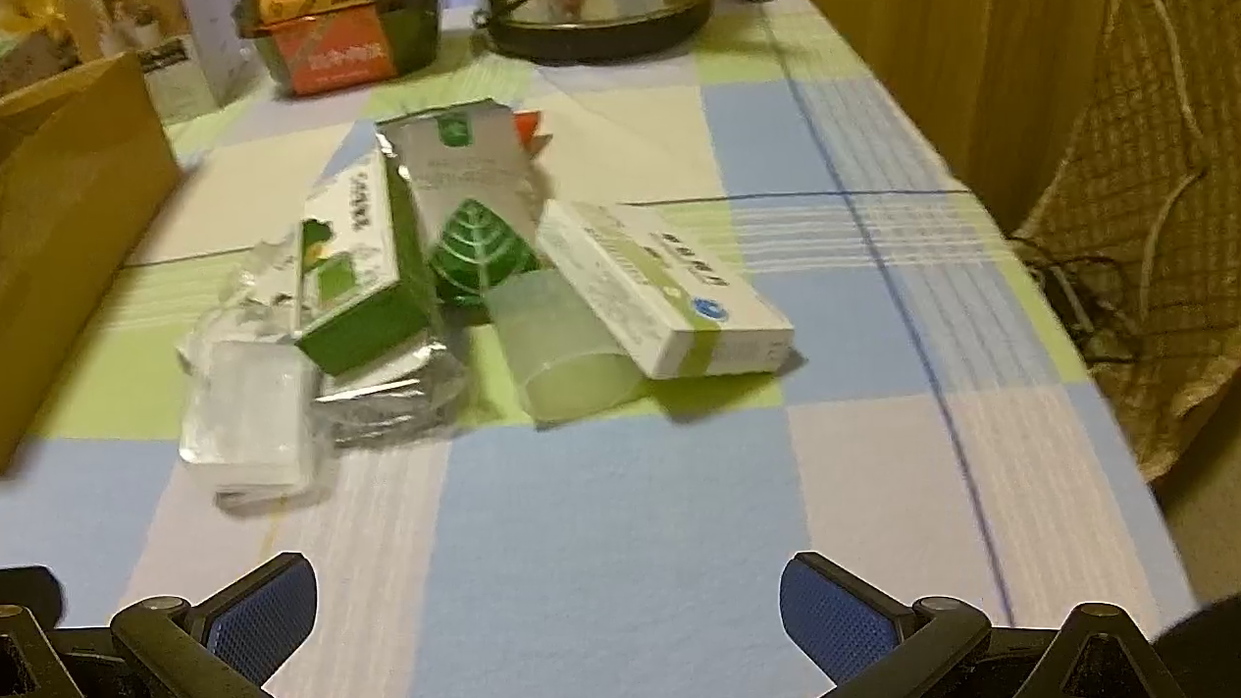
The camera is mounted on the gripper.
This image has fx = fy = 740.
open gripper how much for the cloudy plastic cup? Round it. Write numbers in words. Four centimetres
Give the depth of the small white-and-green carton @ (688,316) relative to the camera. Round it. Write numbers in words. Twenty-nine centimetres
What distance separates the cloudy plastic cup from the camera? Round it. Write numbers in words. Thirty centimetres
